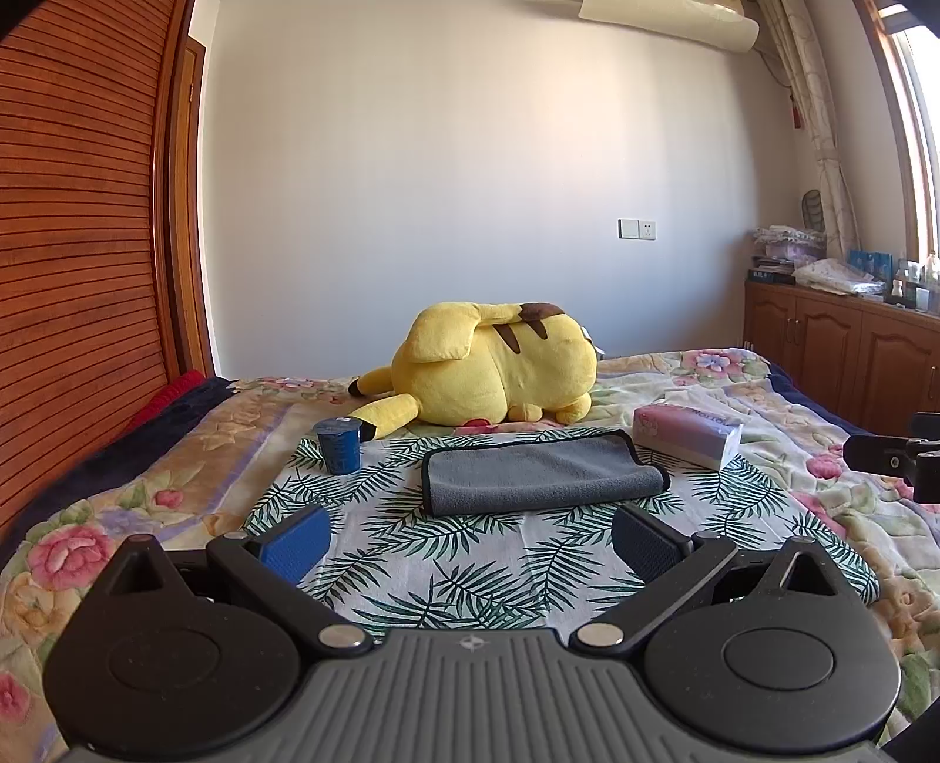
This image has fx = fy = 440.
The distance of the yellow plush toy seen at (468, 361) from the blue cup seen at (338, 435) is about 11.1 inches.
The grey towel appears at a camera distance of 20.8 inches.
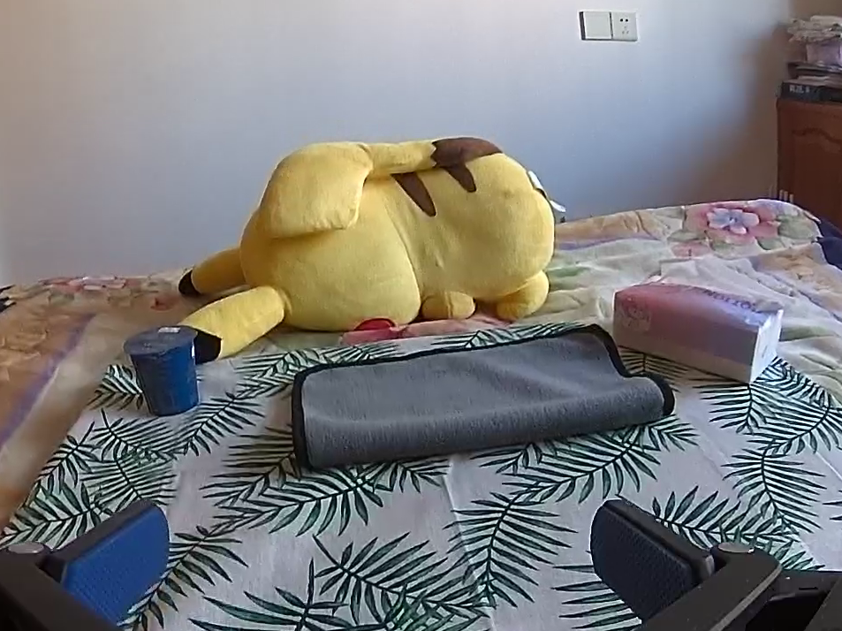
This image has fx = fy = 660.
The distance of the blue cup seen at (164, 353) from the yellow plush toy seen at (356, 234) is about 10.9 inches.
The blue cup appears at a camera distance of 21.1 inches.
